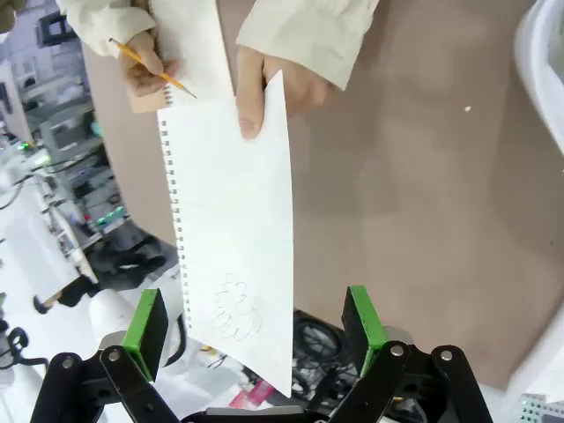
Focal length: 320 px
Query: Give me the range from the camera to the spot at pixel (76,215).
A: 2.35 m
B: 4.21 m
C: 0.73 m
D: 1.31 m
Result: A
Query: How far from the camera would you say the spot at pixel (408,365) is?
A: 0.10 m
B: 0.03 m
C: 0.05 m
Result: A
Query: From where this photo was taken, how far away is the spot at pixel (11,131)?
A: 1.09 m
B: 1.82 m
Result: B
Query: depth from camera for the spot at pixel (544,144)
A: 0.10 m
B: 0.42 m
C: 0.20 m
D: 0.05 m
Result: C
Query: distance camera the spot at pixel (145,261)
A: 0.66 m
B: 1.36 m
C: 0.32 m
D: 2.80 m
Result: D
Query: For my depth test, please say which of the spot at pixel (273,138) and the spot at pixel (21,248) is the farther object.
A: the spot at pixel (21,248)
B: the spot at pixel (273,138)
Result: A
